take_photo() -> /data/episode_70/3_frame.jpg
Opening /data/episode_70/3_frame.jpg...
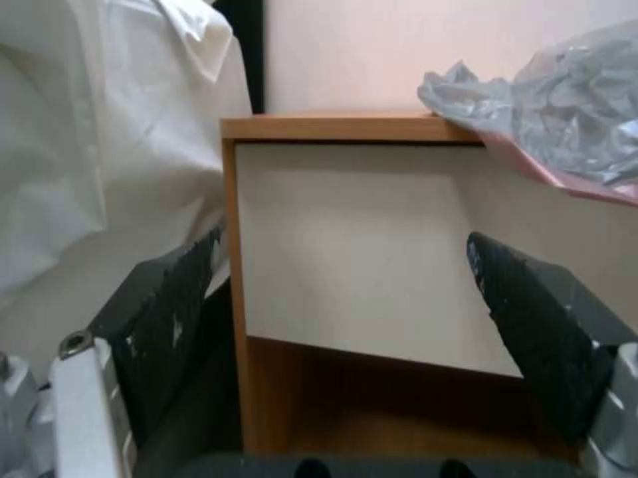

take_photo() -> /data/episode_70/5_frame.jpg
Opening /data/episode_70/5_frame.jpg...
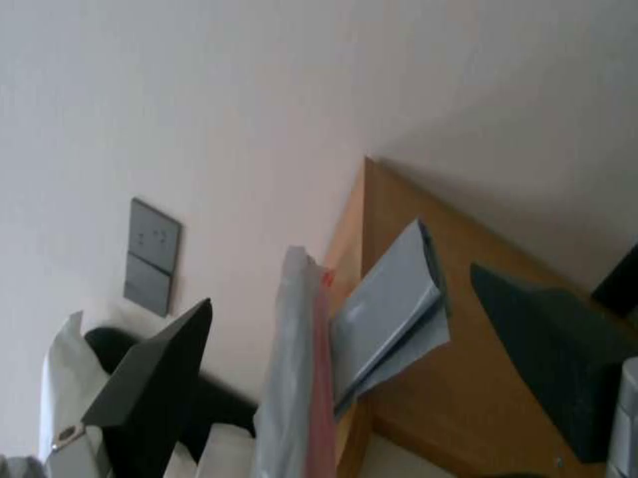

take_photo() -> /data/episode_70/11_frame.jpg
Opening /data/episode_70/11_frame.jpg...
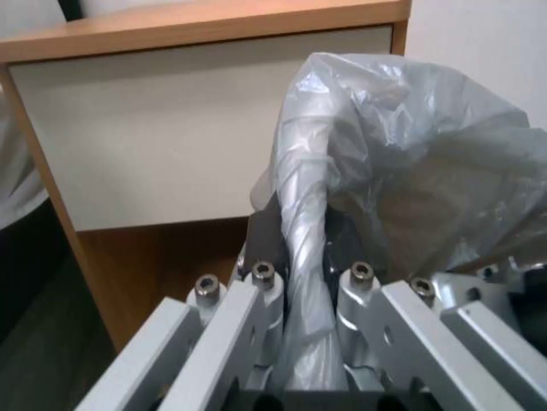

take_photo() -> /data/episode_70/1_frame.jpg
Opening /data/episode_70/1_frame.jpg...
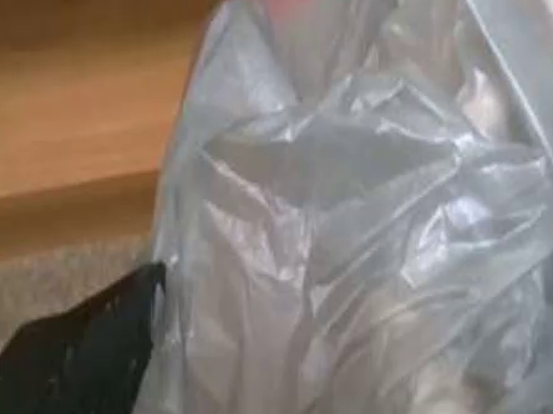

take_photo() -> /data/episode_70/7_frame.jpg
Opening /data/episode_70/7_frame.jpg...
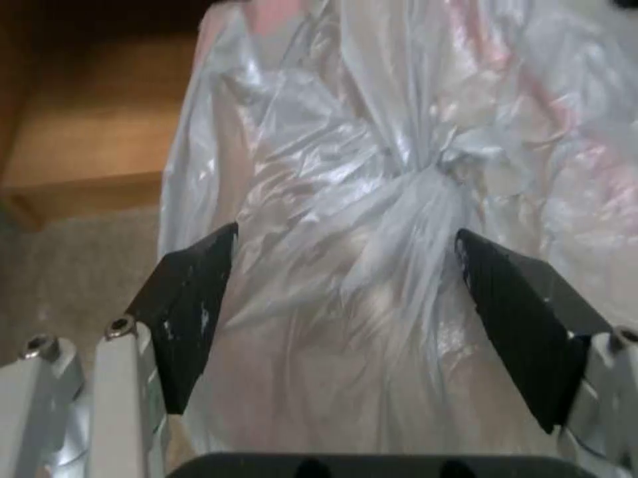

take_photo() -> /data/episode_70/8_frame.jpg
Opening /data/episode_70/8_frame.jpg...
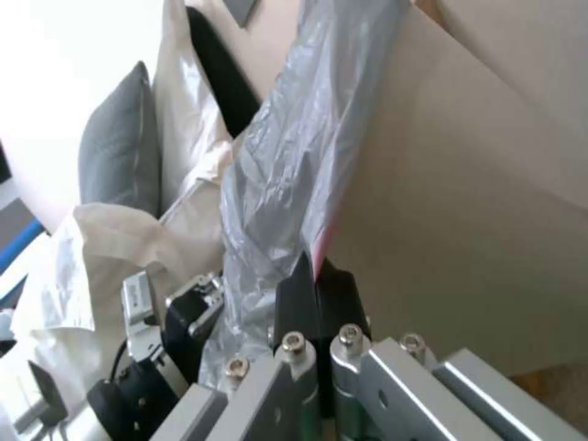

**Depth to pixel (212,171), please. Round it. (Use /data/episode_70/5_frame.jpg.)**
Somewhere near 20 inches.

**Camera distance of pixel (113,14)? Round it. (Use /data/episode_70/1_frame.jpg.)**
17 inches, roughly.

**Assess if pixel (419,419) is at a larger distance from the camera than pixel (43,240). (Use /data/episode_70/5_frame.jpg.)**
No.

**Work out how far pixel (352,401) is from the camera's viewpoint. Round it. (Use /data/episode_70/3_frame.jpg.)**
Roughly 22 inches from the viewpoint.

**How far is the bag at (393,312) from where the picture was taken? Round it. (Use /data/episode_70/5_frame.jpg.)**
Roughly 7 inches from the viewpoint.

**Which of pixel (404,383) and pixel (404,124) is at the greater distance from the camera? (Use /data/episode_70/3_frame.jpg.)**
Pixel (404,383) sits farther back.

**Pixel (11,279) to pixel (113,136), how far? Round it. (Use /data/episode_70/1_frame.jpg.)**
I'd say 4 inches.

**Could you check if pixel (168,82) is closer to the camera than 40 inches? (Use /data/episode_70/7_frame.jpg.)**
Yes.

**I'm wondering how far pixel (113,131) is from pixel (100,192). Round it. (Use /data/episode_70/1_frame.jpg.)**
Roughly 1 inch in a straight line.

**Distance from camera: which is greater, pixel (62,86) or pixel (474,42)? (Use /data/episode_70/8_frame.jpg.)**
Pixel (62,86), it's more distant.

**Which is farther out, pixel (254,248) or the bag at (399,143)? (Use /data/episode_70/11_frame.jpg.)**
The bag at (399,143), by depth.

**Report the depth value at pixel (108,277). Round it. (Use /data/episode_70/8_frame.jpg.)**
Maybe 17 inches.

